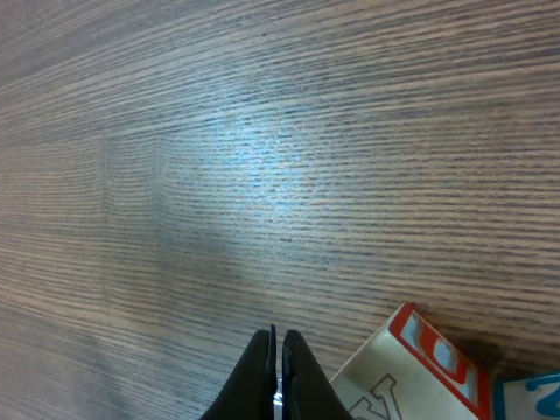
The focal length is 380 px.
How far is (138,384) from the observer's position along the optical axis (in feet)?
0.589

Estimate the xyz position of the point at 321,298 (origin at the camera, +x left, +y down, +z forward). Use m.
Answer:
(-0.014, 0.031, 0.133)

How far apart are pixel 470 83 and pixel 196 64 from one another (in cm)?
10.5

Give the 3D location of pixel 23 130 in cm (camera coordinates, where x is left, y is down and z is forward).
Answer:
(15.2, -4.8, 22.2)

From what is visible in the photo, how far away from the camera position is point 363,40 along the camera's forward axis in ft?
0.405

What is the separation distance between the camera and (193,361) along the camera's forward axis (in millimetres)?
162

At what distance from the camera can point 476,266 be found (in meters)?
0.109

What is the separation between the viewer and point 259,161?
14.4 cm

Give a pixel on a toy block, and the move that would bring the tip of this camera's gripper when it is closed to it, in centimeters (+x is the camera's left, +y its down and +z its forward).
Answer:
(421, 368), offset (-3.4, 0.2, -0.7)

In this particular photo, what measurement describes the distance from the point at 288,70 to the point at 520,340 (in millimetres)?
112

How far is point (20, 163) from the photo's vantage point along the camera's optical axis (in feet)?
0.739

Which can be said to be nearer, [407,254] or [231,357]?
[407,254]

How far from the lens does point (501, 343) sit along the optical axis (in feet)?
0.348

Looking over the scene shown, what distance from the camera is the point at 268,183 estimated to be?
14.2 cm

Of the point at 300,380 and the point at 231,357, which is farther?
the point at 231,357

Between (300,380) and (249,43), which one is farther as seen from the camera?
(249,43)

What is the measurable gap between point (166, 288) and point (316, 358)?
0.246ft

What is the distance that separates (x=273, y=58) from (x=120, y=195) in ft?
0.323
